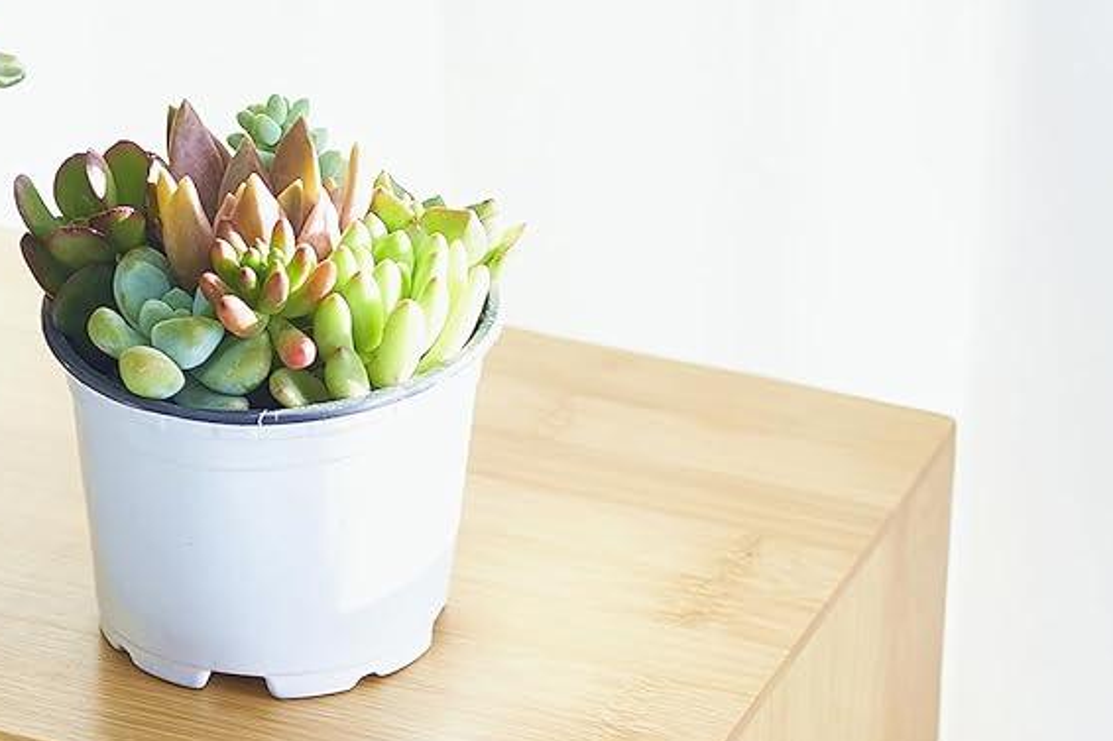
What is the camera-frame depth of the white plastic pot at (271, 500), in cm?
129.1
